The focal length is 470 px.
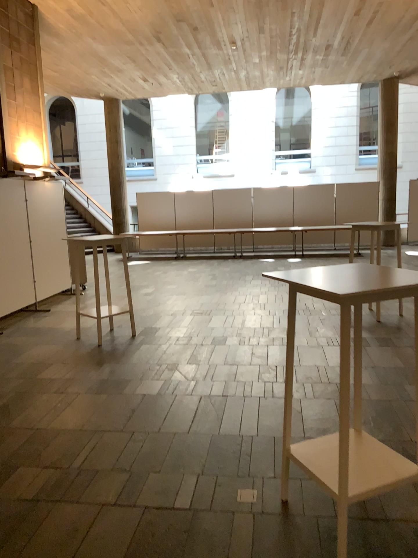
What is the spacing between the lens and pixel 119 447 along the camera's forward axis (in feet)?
9.72

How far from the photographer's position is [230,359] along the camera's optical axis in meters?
4.50

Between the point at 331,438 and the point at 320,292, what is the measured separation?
959 millimetres

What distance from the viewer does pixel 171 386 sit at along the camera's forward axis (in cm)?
392

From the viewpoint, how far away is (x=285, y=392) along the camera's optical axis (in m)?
2.23

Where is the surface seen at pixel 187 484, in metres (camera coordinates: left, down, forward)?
(0.11, 1.15, 2.55)

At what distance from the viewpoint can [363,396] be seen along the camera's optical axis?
3.53m

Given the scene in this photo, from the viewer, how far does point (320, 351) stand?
4617 millimetres

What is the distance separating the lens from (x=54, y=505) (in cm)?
239

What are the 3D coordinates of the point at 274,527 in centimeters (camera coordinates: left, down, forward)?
(-31, 120, 219)

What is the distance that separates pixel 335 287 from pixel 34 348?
3926mm

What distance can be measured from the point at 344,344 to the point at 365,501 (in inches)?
35.7

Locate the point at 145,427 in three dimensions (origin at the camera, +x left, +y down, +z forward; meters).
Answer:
(0.43, 1.07, 3.21)

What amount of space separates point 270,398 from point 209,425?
620 millimetres

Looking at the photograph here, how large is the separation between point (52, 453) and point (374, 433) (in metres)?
2.05

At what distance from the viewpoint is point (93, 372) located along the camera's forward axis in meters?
4.28

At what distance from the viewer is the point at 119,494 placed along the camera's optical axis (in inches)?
97.4

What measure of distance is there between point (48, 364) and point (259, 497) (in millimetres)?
2800
